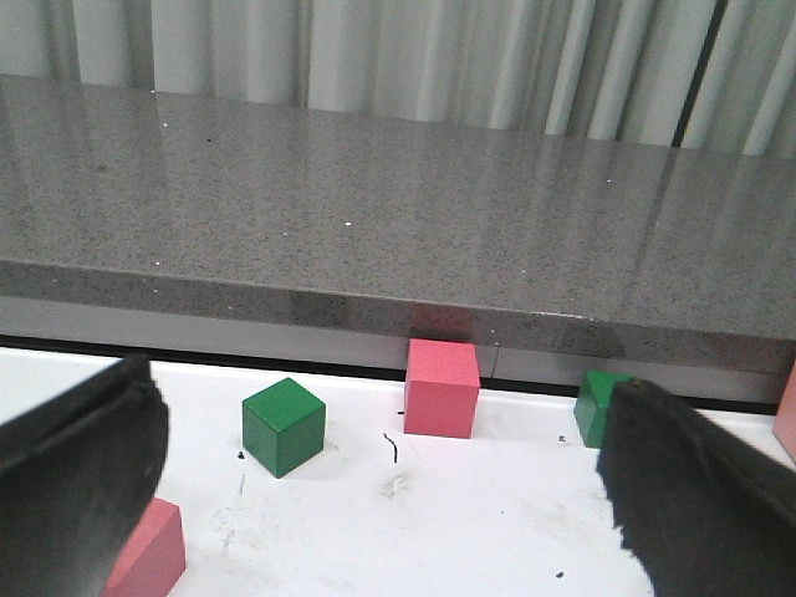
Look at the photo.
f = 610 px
Q: distance between the pink-red cube at pixel (443, 384) and the green cube at pixel (282, 416), in millimetres?
132
Looking at this photo, what's the depth of the pink-red cube at pixel (443, 384), in millimetres?
505
Do you know how wide the pink-red cube at pixel (443, 384) is, in millimetres?
60
Find the true width of the green cube at pixel (282, 416). Answer in millimetres.
72
